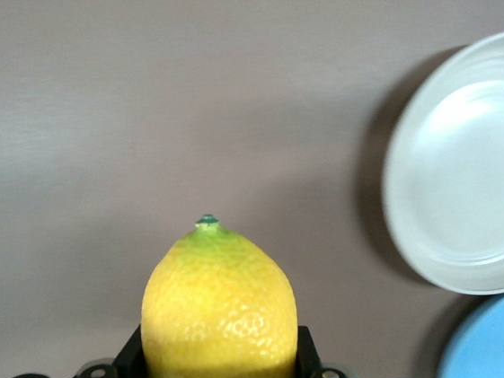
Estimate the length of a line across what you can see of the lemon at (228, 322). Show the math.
Physical span ≈ 5.8 cm
Edges: (141, 322), (296, 322)
Span in pixels = 296 - 141 = 155 px
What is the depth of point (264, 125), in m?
0.252
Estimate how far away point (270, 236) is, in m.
0.274
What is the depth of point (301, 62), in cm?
24.4
